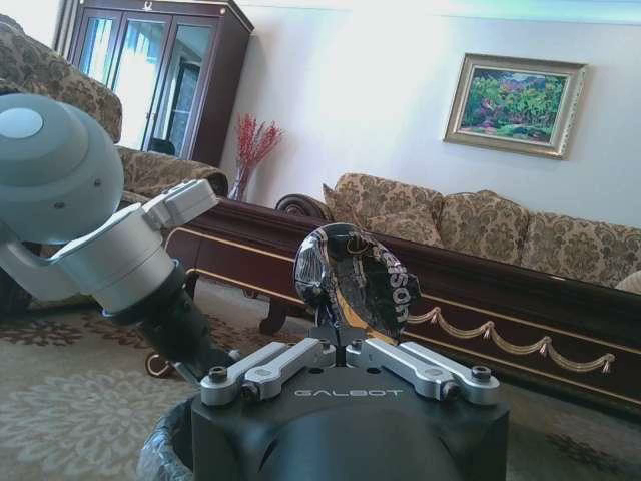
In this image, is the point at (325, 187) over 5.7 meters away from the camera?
nope
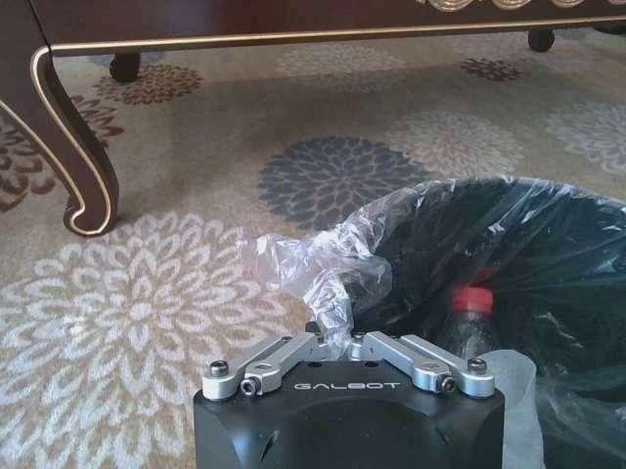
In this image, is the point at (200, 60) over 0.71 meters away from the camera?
yep
